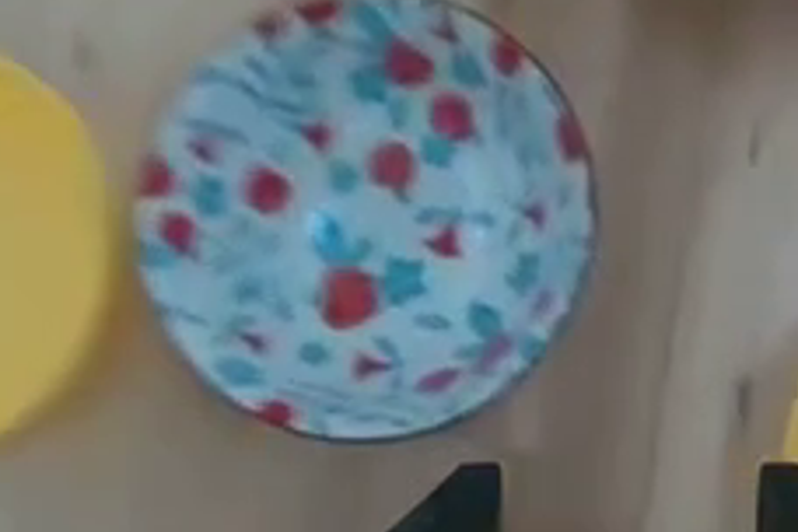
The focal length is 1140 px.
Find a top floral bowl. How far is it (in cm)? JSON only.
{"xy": [365, 183], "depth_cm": 34.1}
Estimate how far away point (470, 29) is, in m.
0.300
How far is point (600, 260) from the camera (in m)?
0.344
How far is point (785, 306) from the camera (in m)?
0.339
